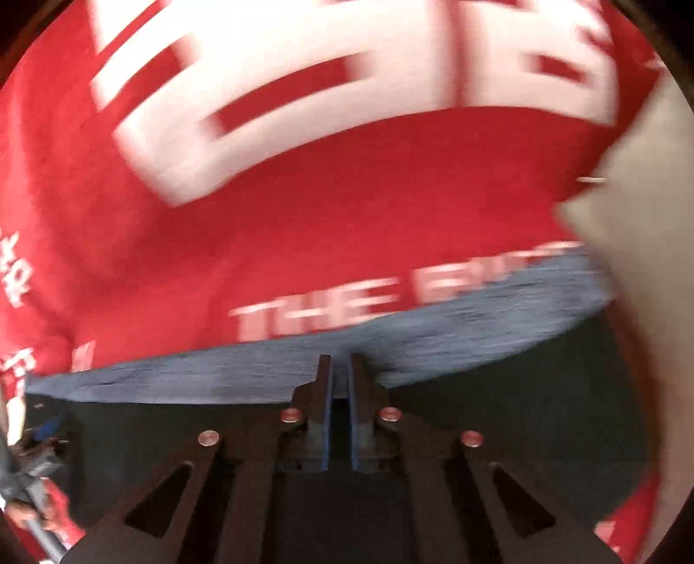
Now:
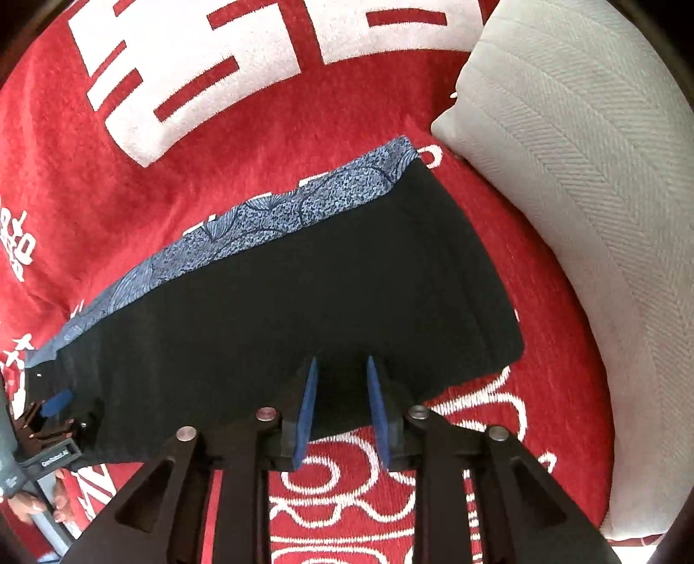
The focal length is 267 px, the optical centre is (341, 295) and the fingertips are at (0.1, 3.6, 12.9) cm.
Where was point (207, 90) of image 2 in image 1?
[296, 103]
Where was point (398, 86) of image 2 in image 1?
[542, 154]
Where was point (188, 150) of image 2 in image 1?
[250, 192]
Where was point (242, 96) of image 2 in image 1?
[346, 125]
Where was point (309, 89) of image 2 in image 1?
[442, 135]
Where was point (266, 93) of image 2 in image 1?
[382, 128]
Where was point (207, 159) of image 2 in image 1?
[278, 209]
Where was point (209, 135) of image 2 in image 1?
[286, 175]
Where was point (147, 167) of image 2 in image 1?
[185, 206]
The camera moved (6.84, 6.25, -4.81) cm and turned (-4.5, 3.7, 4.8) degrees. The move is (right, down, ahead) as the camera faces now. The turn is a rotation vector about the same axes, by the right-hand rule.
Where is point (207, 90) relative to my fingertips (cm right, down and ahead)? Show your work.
In image 1: (296, 103)
Lens distortion: too large to triangulate
Estimated depth ≈ 14.5 cm
Right of the camera ≈ -10.7 cm
Down from the camera ≈ -16.3 cm
Offset = (right, down, depth) - fingertips = (-10.7, -16.3, 14.5) - (0.1, 3.6, 12.9) = (-10.8, -19.9, 1.6) cm
Would closing now pinch that exact spot? no
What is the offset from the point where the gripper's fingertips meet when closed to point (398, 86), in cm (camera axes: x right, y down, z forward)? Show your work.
In image 1: (542, 154)
Lens distortion: too large to triangulate
Estimated depth ≈ 17.1 cm
Right of the camera ≈ 4.9 cm
Down from the camera ≈ -17.7 cm
Offset = (right, down, depth) - fingertips = (4.9, -17.7, 17.1) - (0.1, 3.6, 12.9) = (4.8, -21.3, 4.2) cm
Would closing now pinch that exact spot? no
